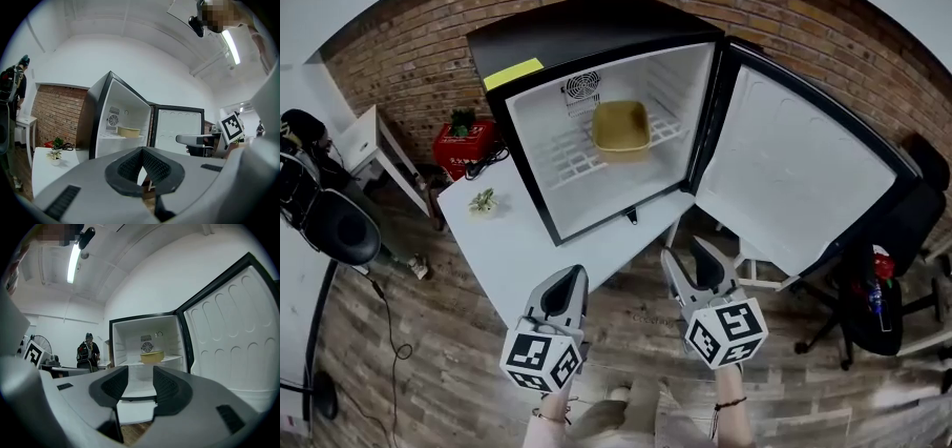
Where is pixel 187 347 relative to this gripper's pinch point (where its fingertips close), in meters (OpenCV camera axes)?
(0.231, 0.009, 0.169)

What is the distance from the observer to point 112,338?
1.129ft

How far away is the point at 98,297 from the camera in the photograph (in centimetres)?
216.7

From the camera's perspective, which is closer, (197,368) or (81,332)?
(197,368)

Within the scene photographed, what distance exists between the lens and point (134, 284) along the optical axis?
1251mm

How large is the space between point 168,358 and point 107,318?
2340mm

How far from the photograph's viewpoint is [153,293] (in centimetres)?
92.9

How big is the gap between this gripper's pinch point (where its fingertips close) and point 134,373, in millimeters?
457

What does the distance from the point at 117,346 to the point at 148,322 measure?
235 millimetres

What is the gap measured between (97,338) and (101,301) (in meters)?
1.598

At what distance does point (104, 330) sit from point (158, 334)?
7.272ft

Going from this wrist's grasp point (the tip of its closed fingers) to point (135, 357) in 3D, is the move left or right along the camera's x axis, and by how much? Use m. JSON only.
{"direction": "left", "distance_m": 0.033}

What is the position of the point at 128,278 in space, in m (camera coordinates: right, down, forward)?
(-0.330, -1.562, 1.471)

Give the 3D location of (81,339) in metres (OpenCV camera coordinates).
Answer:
(-1.906, 0.164, 1.737)

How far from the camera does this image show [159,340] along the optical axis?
52.9 centimetres

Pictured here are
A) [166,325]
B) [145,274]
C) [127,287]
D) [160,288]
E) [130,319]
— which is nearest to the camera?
[130,319]

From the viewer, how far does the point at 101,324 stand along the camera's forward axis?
234.7cm

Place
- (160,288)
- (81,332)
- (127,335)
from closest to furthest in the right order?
(127,335) → (160,288) → (81,332)

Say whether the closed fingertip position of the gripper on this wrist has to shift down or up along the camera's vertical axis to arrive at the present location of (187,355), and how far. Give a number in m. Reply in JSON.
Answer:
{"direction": "down", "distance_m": 0.052}

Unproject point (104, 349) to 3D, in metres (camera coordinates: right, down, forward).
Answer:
(-1.254, 0.517, 2.130)

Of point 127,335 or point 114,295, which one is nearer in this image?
point 127,335

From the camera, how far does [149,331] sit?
0.551m

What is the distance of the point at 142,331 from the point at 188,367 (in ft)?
1.333

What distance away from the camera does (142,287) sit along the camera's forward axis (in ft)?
3.608

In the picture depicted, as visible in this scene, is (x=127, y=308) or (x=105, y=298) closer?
(x=127, y=308)

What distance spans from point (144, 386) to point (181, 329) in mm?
409

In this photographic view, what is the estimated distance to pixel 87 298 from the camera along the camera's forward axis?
2.034m
